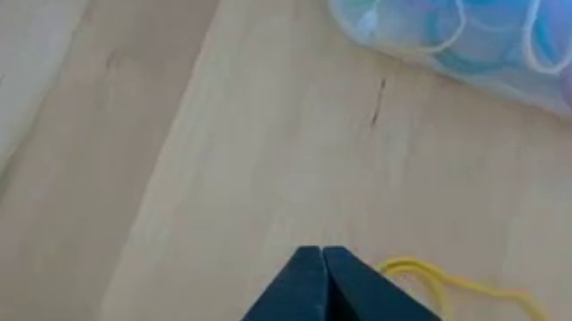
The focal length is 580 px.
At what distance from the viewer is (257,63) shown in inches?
9.10

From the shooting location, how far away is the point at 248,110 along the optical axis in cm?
22.6

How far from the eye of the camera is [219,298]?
8.13 inches

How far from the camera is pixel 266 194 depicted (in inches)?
8.63

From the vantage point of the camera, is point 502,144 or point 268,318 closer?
point 268,318

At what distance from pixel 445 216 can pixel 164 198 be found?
0.109 metres

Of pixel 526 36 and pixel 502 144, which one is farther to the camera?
pixel 502 144

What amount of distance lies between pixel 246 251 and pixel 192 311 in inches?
1.13

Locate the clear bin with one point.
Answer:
[531, 8]

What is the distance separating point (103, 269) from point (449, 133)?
14.5 cm

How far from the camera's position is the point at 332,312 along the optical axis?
8.6 cm

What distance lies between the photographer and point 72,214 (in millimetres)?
204

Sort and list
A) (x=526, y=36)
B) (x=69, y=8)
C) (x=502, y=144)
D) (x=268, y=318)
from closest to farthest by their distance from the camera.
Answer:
(x=268, y=318)
(x=526, y=36)
(x=69, y=8)
(x=502, y=144)

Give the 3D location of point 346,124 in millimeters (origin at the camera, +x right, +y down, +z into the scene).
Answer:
(24, -14, 232)

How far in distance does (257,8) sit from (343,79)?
4.5 centimetres

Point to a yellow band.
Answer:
(468, 294)

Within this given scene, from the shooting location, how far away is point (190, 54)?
8.94 inches

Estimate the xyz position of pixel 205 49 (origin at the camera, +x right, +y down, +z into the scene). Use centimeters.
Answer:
(-3.2, -4.4, 22.9)

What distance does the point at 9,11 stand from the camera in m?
0.217
